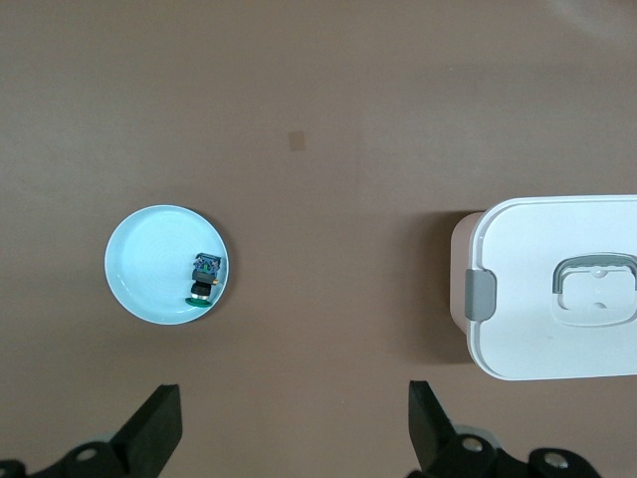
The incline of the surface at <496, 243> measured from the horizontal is 2 deg.
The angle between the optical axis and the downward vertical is 6 deg.
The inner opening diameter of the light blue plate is 18 centimetres.
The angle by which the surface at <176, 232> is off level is 2 deg.
